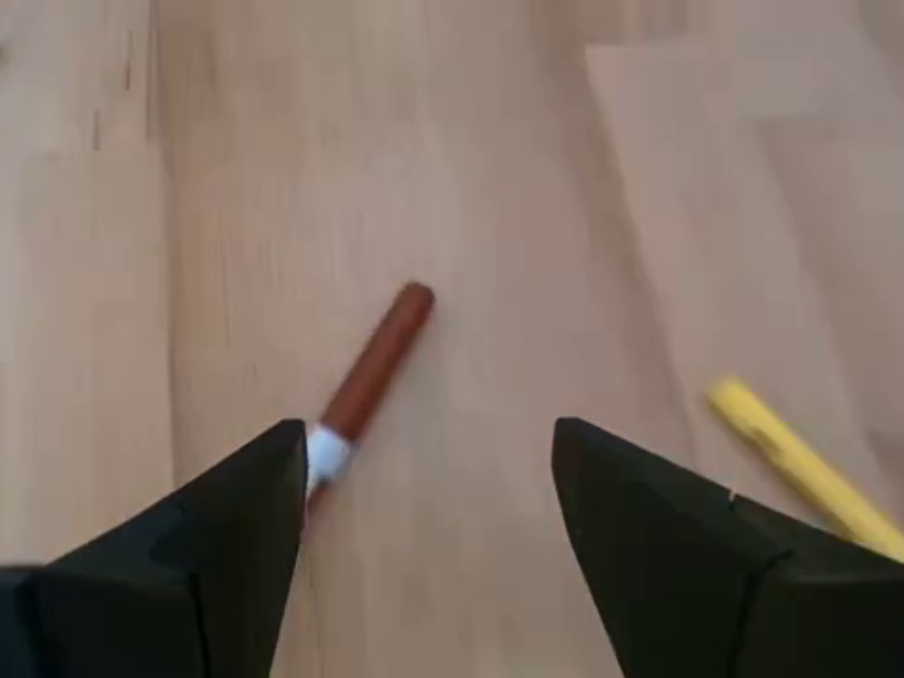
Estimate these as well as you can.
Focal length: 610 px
If the brown marker near x=351, y=407 is dragged toward the yellow marker near x=823, y=486, which side of the brown marker near x=351, y=407 trails, left or right?
Left
Which direction, right or left in the image, do you nudge the yellow marker near x=823, y=486 to move it nearer the brown marker near x=351, y=407?
Left
